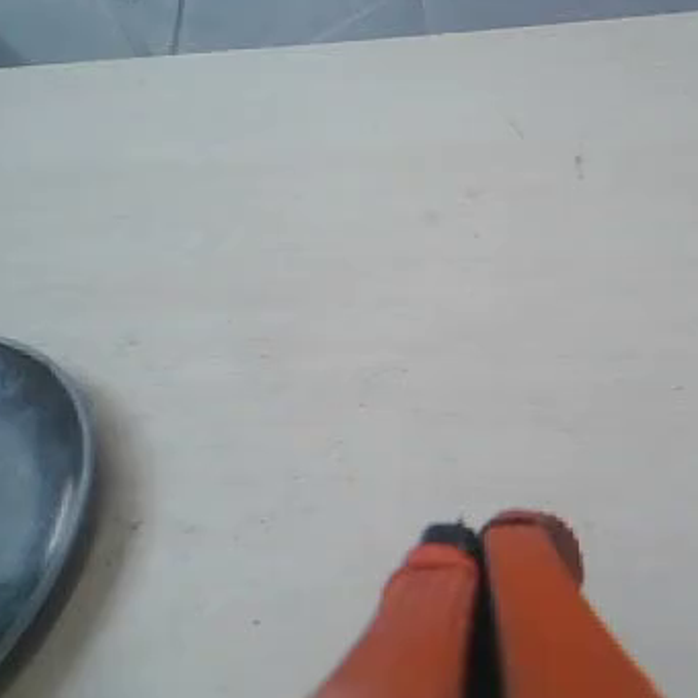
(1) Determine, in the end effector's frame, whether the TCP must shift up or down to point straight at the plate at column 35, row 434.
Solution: Move down.
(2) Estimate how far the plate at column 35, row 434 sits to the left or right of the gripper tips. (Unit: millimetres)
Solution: Something like 175 millimetres left.
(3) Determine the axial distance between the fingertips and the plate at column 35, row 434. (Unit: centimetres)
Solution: I'd say 26.4 centimetres.
